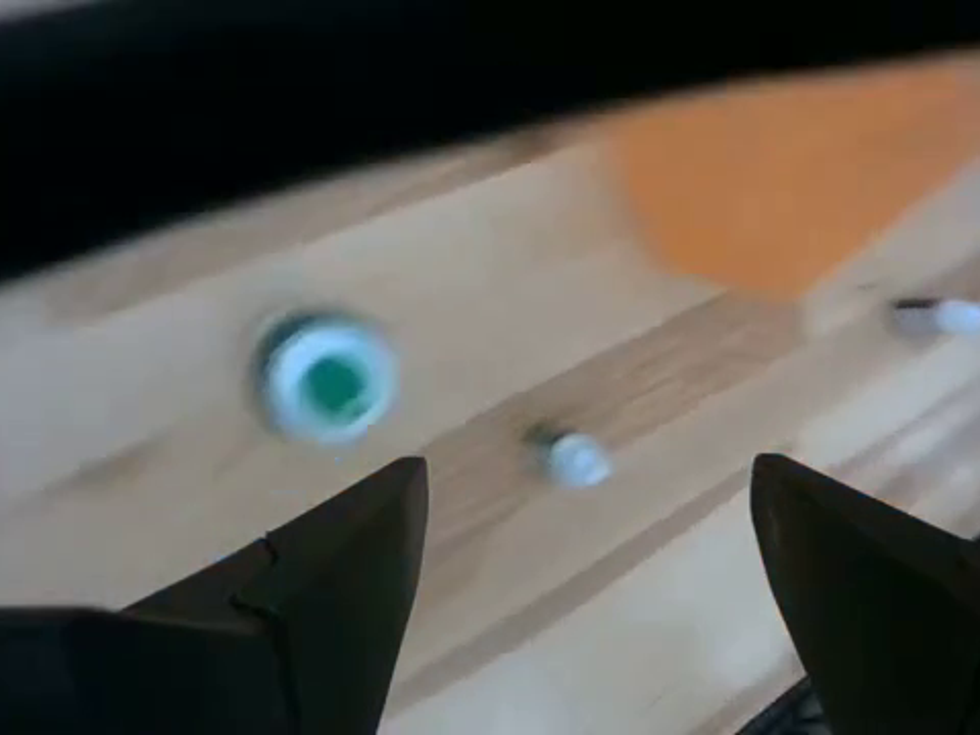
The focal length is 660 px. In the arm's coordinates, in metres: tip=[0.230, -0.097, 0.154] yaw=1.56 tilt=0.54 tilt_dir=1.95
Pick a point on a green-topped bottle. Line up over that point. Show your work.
Green-topped bottle: pixel (329, 382)
Spot straight below the gripper: (356, 369)
Offset right in the image ≈ -0.030 m
Offset up in the image ≈ 0.012 m
Image right, in the arm's axes = (cos(yaw), sin(yaw)) = (cos(1.56), sin(1.56)) = (0.011, 1.000)
Image up, in the arm's axes = (-sin(yaw), cos(yaw)) = (-1.000, 0.011)
Move = offset right × image right + offset up × image up = -0.030 × (0.011, 1.000) + 0.012 × (-1.000, 0.011) = (-0.012, -0.030) m
Goal = tip + move = (0.230, -0.097) + (-0.012, -0.030) = (0.218, -0.127) m
Distance to move = √((-0.012)² + (-0.030)²) = 0.032 m
Lined up to begin with (within 0.02 m)? 0.032 ≥ 0.02, so no
